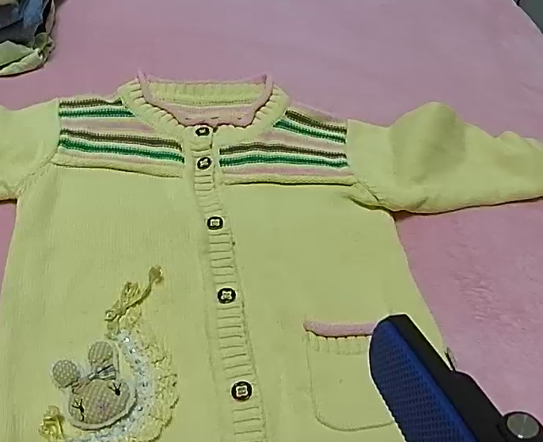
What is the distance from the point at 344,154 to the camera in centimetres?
45.7

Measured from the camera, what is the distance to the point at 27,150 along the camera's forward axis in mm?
377

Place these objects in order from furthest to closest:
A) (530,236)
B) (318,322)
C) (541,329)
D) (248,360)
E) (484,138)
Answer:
(484,138) > (530,236) > (541,329) > (318,322) > (248,360)

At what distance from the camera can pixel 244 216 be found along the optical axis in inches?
15.46

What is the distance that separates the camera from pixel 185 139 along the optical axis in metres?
0.433

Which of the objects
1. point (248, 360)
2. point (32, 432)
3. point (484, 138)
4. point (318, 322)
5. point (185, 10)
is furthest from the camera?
point (185, 10)

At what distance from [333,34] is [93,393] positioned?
1.676 ft

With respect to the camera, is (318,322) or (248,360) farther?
(318,322)

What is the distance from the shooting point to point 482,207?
443 mm

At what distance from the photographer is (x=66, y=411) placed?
260 mm

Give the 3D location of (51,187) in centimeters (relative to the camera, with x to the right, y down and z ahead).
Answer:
(-17.3, -2.6, 35.9)

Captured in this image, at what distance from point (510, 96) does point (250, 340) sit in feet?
1.607

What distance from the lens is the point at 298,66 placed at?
1.770 feet

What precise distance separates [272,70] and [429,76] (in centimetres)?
20.7

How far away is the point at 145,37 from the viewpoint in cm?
53.1

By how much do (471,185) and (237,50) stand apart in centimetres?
30.0

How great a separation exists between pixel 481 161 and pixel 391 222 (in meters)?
0.146

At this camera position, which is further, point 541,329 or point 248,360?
point 541,329

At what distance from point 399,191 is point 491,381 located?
18.2cm

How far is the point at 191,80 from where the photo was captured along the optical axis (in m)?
0.494

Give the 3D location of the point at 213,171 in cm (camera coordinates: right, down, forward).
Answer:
(-5.0, -4.2, 41.7)

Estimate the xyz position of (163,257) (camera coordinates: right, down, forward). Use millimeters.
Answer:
(-77, 27, 346)

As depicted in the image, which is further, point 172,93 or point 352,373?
point 172,93
